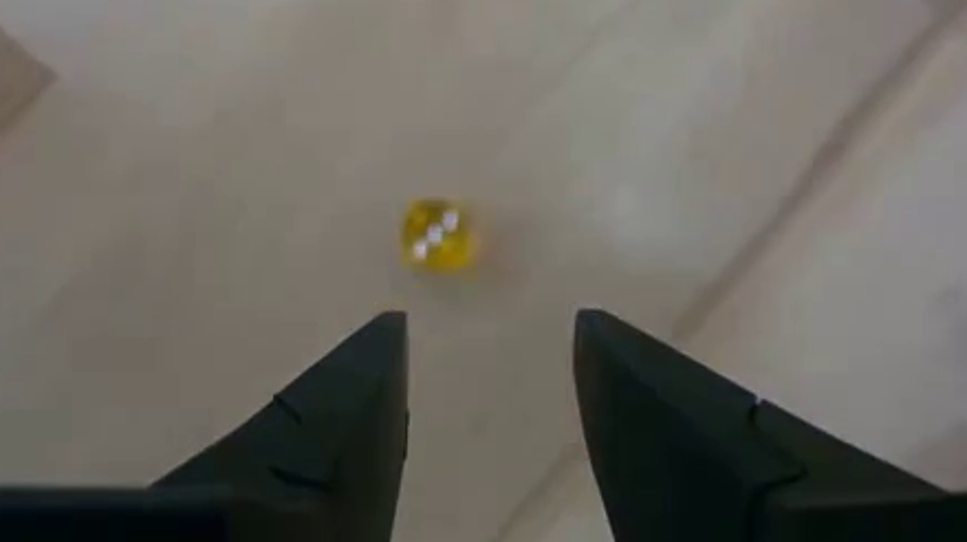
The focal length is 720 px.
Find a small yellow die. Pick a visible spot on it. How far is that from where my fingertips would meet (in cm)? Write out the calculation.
Where the fingertips would meet: pixel (497, 336), depth: about 11.0 cm
Small yellow die: pixel (435, 234), depth: about 15.2 cm
Ahead = object depth - fingertip depth = 15.2 - 11.0 = 4.2 cm
Right of the fingertips: about -0.9 cm
Down from the fingertips: about -1.4 cm
Distance = sqrt(ahead^2 + right^2 + down^2) = sqrt(4.2^2 + (-0.9)^2 + (-1.4)^2) = 4.5 cm
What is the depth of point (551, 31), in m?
0.155
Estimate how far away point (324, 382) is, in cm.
7.9
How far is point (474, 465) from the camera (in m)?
0.156
